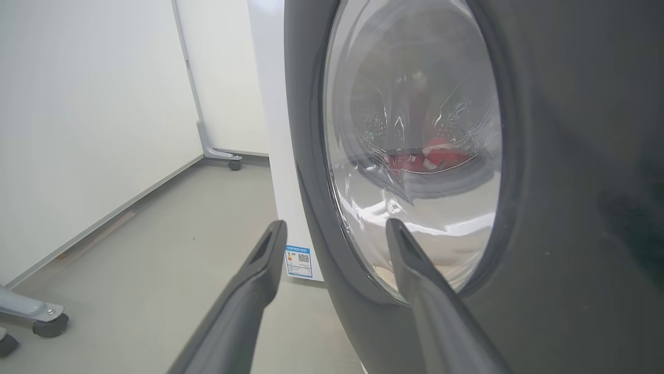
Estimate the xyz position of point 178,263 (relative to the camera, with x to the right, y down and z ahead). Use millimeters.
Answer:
(-375, 157, 608)

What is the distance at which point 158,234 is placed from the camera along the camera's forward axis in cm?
66.1

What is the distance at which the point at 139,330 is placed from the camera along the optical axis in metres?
0.470

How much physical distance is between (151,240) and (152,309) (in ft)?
0.669

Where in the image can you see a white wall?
(78, 130)

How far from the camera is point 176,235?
672mm

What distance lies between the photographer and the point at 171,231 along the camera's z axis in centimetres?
67.9

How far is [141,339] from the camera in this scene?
1.511 ft

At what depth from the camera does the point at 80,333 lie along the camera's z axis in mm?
437

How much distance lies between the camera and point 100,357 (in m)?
0.419

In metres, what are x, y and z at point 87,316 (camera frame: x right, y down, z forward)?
(-0.473, 0.227, 0.464)

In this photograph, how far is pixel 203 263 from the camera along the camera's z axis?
62.5 centimetres

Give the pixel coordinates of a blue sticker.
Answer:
(299, 261)

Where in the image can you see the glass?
[430, 155]
